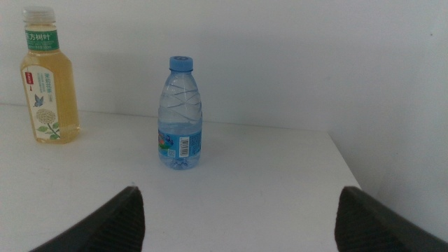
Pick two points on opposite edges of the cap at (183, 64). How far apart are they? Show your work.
Actual size ≈ 3.1 cm
Edges: (169, 64), (192, 64)
Apparent size = 192 − 169 = 23 px
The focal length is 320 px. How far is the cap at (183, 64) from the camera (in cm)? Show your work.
Distance = focal length × actual size / apparent size = 320 × 3.1 / 23 = 43.1 cm
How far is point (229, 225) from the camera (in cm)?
38.4
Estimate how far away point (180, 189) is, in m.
0.436
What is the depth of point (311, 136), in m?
0.644
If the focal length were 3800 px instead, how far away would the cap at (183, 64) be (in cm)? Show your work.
Distance = focal length × actual size / apparent size = 3800 × 3.1 / 23 = 512.2 cm
